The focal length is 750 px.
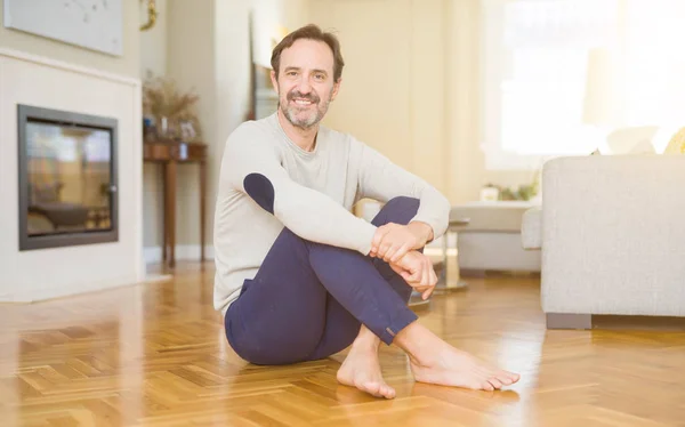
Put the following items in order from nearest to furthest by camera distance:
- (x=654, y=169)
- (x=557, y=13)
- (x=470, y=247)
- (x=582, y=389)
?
1. (x=582, y=389)
2. (x=654, y=169)
3. (x=470, y=247)
4. (x=557, y=13)

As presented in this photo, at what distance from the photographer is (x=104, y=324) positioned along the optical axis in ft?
9.55

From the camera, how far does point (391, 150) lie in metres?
7.55

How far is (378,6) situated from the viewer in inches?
298

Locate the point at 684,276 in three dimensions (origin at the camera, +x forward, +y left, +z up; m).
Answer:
(2.64, -1.21, -0.22)

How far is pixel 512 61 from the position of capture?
279 inches

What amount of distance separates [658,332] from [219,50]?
14.1 ft

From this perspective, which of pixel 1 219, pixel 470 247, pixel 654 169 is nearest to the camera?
pixel 654 169

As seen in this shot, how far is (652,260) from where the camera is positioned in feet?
8.73

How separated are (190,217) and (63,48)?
2.28 metres

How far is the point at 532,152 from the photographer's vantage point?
702cm

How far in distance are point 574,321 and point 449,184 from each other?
456cm

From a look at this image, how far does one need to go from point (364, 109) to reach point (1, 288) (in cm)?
467

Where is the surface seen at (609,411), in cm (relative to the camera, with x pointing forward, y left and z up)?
(161, -57, -43)

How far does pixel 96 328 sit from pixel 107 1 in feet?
7.32

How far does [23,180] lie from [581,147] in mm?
4940

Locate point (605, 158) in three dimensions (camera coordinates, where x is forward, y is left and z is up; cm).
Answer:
(268, -95, 20)

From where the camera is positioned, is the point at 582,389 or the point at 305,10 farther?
the point at 305,10

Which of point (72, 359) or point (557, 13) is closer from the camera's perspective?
point (72, 359)

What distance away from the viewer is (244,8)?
641 centimetres

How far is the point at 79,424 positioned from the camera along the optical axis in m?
1.55

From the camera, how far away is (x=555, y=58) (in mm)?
6926

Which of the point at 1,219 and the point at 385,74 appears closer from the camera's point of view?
the point at 1,219
